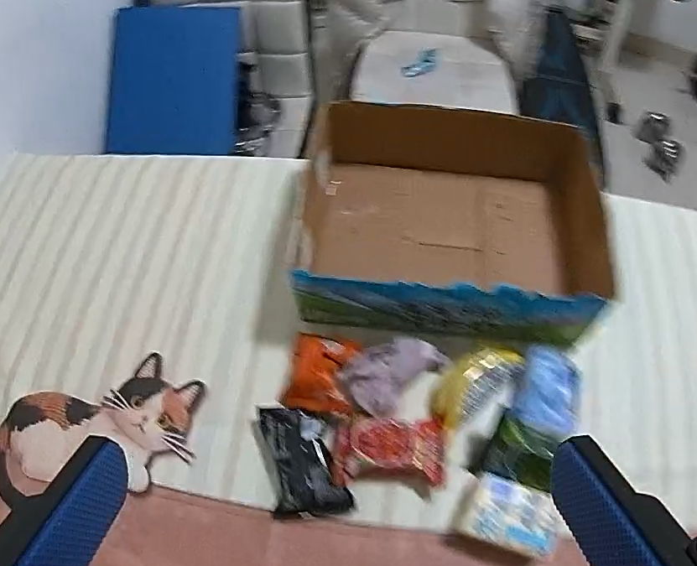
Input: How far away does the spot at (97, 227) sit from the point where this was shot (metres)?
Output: I'd estimate 0.658 metres.
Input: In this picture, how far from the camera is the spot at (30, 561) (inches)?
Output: Its depth is about 2.7 inches.
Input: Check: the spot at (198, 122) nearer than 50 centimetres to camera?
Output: No.
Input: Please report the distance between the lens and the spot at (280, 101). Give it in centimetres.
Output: Estimated at 118.2 centimetres.
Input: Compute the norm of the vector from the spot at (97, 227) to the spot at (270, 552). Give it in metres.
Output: Roughly 0.485 metres.
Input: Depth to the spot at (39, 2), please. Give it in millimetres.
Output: The depth is 681 millimetres.
